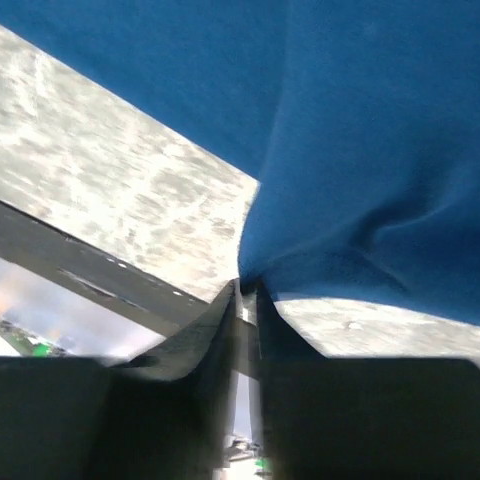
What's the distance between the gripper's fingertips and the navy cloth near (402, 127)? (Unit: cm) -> 8.0 centimeters
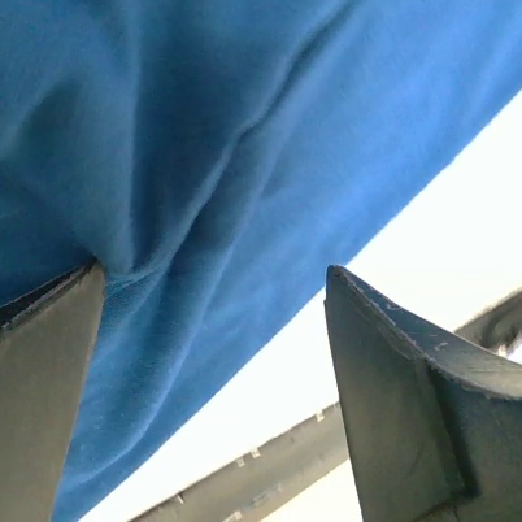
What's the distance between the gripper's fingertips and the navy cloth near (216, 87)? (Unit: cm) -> 5.3 centimeters
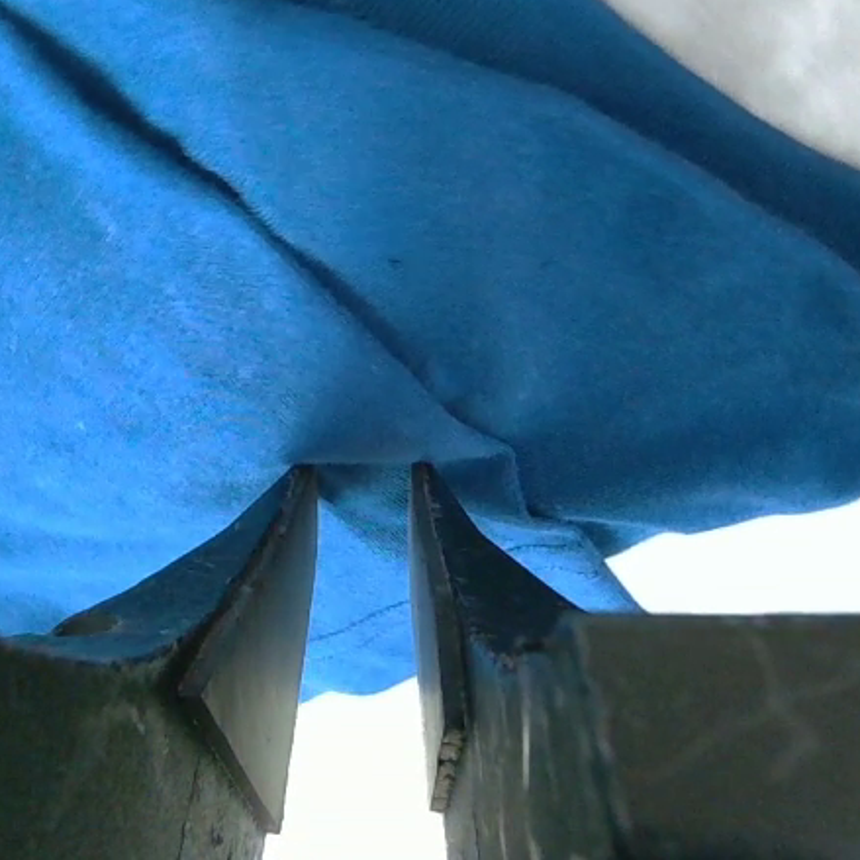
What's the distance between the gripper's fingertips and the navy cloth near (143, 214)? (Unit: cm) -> 6.4 centimeters
